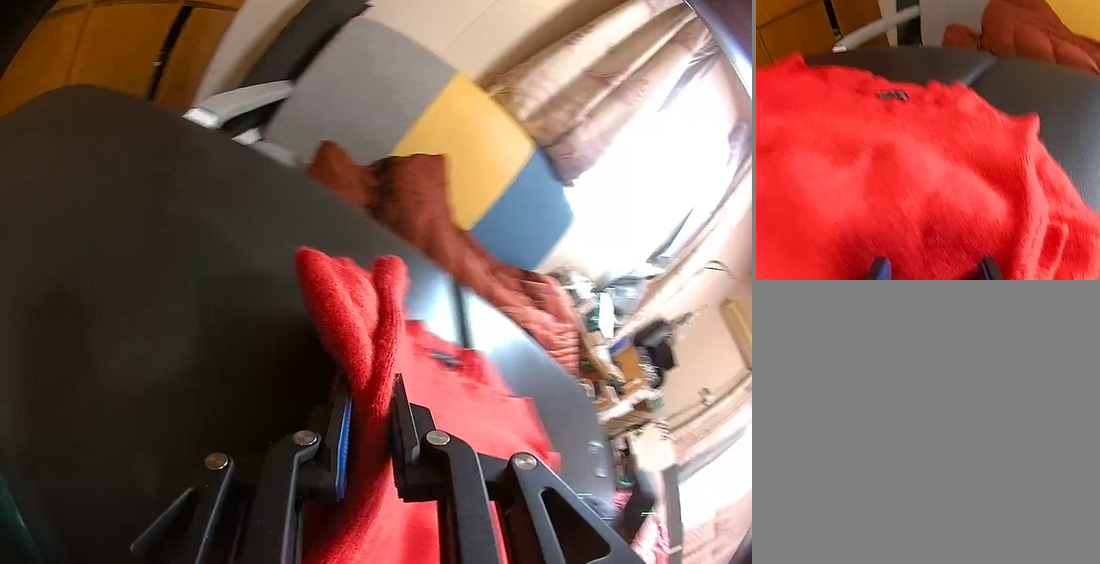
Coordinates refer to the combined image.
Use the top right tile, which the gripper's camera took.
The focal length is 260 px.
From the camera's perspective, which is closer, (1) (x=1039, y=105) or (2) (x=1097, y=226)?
(2) (x=1097, y=226)

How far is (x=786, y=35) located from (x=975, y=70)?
1043mm

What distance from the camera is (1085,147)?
21.7 cm

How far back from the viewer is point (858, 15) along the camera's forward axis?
133.7 cm

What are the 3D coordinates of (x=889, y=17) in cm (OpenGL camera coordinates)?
(-14.8, 48.6, -91.4)

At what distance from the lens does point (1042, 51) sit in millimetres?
500

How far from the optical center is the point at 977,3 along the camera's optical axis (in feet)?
2.823

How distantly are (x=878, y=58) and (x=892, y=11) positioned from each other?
1.144m

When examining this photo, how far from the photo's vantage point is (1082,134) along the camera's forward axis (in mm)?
232

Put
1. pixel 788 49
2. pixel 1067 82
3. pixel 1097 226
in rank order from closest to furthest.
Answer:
pixel 1097 226 → pixel 1067 82 → pixel 788 49

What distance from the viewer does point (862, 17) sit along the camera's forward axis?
1.360m

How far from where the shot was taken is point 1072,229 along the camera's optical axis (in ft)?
0.453

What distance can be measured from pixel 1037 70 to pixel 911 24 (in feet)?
2.942

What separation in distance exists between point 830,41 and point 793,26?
0.239 meters

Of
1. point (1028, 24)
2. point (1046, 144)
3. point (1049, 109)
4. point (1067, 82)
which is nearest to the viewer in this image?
point (1046, 144)

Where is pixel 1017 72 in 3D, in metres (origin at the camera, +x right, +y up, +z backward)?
(0.130, 0.105, -0.355)

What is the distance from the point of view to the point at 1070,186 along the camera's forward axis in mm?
168

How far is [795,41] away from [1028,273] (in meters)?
1.294

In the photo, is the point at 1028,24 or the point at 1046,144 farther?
the point at 1028,24

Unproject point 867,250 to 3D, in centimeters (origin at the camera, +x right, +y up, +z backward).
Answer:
(-3.3, -5.7, -12.2)

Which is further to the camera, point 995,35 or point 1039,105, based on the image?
point 995,35

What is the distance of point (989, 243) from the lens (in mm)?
119

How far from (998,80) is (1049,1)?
62.4 centimetres
